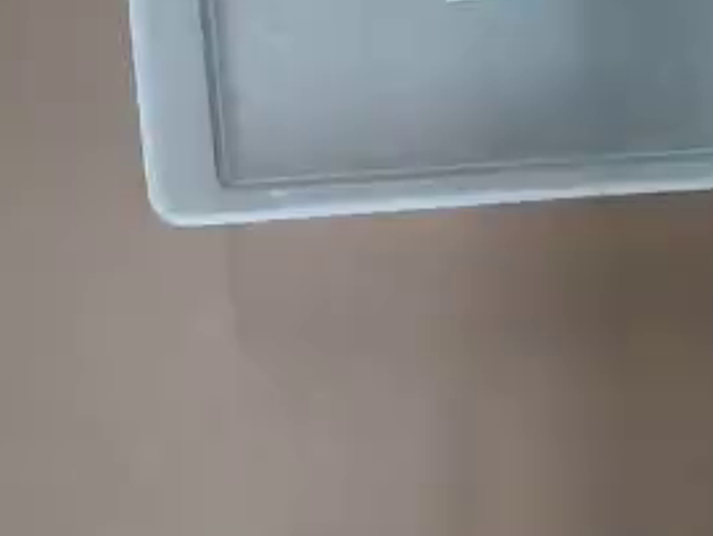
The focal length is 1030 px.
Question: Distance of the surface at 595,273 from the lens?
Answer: 56.1cm

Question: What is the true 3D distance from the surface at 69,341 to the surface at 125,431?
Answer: 5.9cm

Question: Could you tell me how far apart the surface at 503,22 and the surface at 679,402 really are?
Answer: 23.2cm

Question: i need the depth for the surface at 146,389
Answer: 58.3cm

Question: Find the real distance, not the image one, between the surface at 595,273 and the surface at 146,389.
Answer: 25.9cm

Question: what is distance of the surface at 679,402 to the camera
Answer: 56.6cm

